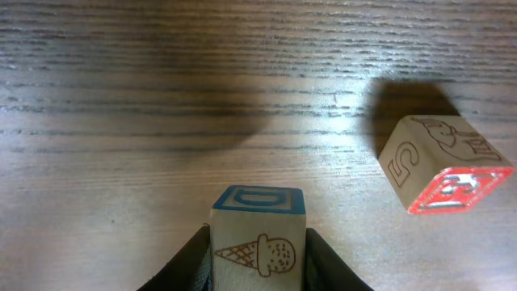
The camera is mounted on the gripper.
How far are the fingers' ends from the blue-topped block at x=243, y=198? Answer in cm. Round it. Around 2 centimeters
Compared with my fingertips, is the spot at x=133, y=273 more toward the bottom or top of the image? Bottom
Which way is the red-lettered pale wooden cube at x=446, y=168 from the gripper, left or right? Right
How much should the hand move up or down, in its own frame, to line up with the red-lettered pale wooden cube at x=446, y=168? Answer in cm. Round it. 3 centimeters up
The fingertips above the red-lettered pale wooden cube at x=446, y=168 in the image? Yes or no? No
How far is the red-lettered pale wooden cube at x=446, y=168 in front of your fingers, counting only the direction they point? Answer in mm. Around 6 millimeters
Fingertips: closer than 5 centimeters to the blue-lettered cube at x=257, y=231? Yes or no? Yes
